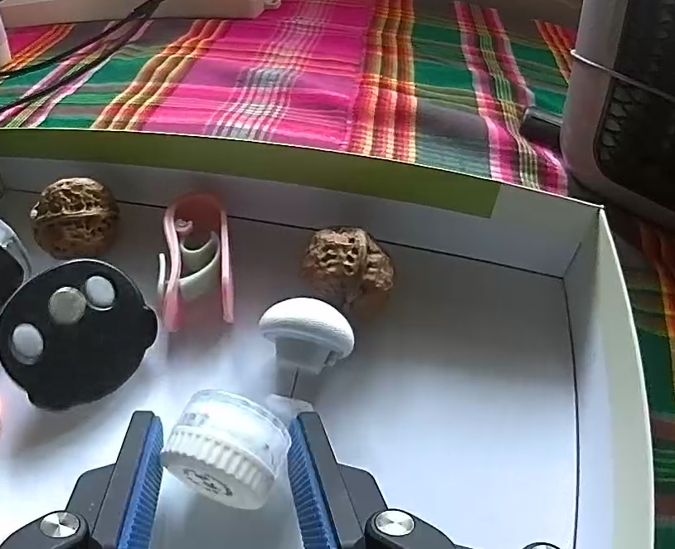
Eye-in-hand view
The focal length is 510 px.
| the surface at (637, 235) distance to camera | 203 mm |
| sensor-to-surface at (89, 18) distance | 348 mm |
| line length the surface at (84, 69) to the surface at (583, 363) | 312 mm |
